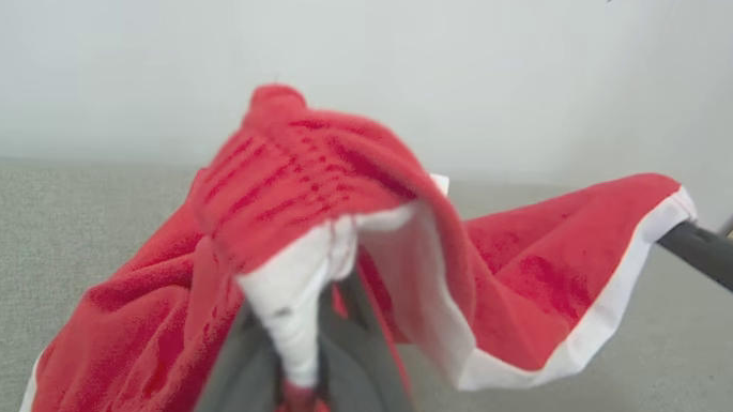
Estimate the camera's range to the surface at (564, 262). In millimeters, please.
225 mm
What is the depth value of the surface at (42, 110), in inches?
16.5 in
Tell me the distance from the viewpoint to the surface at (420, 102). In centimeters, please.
62.3 cm
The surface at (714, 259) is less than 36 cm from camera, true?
yep
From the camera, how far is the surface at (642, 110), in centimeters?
84.7 cm
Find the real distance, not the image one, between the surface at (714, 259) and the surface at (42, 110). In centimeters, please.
47.2 cm
